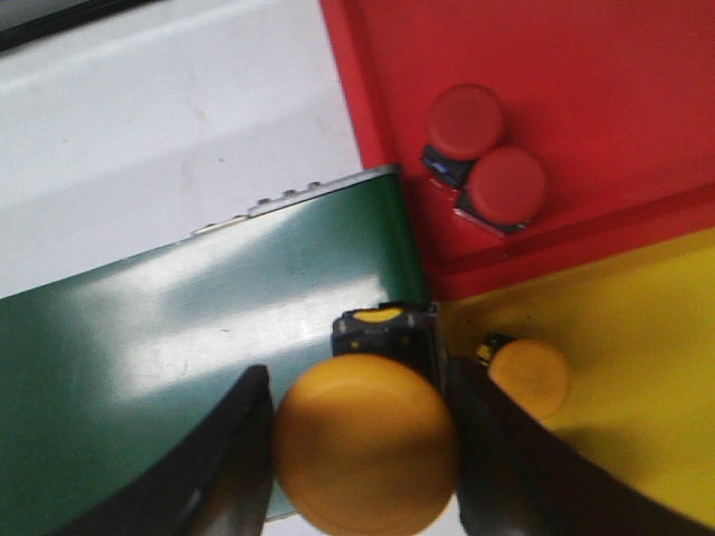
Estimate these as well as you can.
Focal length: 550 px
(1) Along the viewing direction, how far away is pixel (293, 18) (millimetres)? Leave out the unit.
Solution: 362
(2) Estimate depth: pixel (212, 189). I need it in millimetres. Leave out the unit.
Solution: 361
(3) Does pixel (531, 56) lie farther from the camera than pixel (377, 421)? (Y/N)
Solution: Y
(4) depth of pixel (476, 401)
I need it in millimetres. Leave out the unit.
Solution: 93
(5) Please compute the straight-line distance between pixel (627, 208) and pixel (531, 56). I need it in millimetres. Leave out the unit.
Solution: 109
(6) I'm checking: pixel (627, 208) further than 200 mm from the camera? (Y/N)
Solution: Y
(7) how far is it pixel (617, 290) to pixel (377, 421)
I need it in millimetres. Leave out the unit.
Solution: 275
